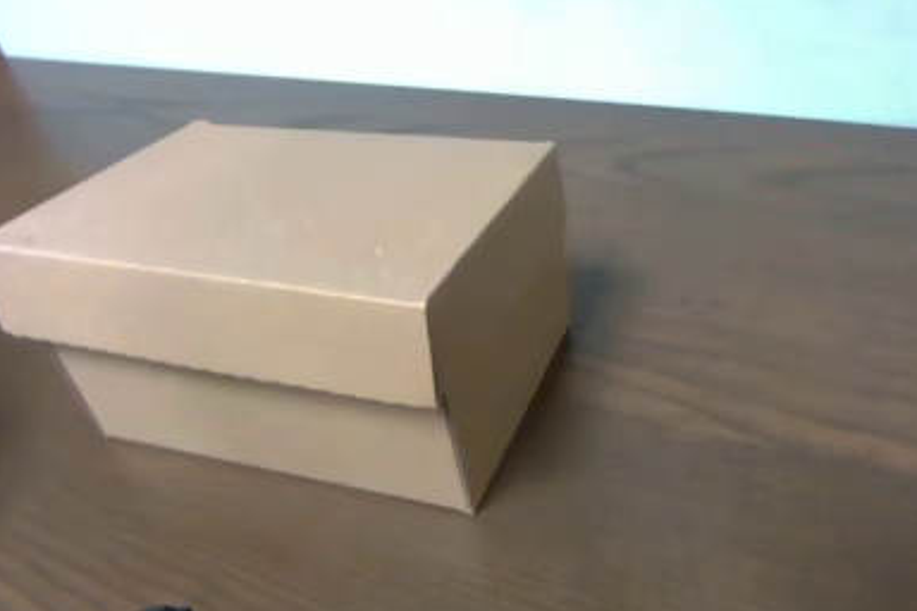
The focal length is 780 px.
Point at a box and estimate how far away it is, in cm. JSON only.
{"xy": [292, 294], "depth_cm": 25.3}
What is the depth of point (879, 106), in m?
0.562
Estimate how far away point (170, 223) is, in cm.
29.5
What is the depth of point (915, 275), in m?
0.413
